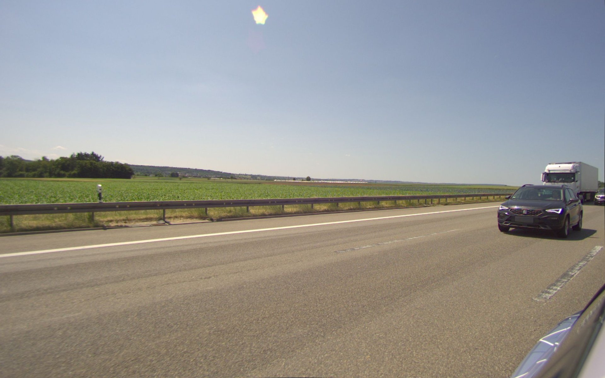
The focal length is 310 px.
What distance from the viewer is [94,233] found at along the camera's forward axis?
9217 millimetres

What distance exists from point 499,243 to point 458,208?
1425 centimetres

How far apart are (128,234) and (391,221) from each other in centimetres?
950

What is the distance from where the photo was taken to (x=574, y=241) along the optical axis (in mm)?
8706

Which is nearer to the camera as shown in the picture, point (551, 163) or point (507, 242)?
point (507, 242)

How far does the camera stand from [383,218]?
1446cm

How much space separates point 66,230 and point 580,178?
3844cm

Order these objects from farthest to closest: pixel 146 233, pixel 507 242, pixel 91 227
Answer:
pixel 91 227
pixel 146 233
pixel 507 242

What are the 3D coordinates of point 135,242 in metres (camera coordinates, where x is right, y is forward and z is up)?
(-4.09, 7.86, -1.38)

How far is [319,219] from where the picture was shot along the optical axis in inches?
539

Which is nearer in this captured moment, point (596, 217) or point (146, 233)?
point (146, 233)

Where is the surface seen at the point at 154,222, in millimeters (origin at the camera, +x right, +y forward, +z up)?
(-5377, 11690, -1350)

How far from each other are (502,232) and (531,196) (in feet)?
9.50

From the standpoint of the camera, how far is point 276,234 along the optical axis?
9.30 metres

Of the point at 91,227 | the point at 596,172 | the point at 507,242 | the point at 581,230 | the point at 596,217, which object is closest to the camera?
the point at 507,242

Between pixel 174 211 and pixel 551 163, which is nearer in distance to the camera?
pixel 174 211

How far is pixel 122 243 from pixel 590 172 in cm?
4295

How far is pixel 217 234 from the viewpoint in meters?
9.14

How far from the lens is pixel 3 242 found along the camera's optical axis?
7.83 m

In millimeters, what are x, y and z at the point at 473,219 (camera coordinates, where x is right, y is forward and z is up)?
(8047, 14422, -1493)

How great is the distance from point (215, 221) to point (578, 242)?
1163 cm

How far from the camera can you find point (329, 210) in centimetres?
1680

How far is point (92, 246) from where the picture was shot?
7.24m
